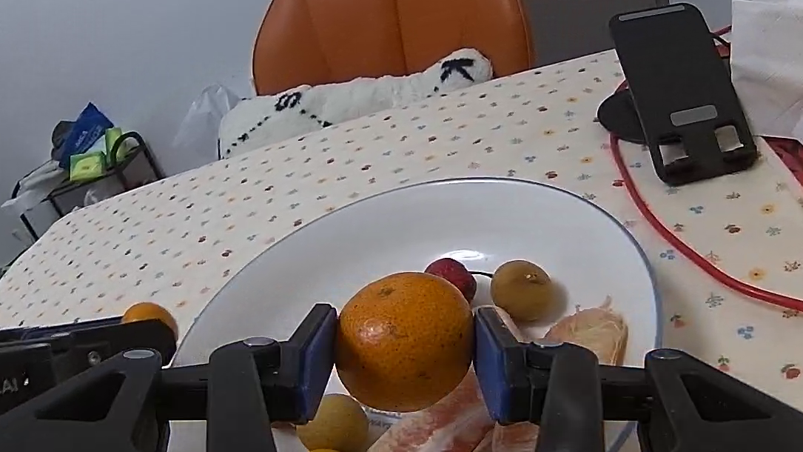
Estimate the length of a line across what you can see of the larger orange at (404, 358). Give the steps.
Actual size ≈ 3.5 cm
Endpoints: (404, 273), (404, 410)
Size in pixels = 410 - 273 = 137 px
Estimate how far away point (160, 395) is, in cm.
8.2
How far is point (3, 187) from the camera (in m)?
2.020
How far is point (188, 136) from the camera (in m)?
1.590
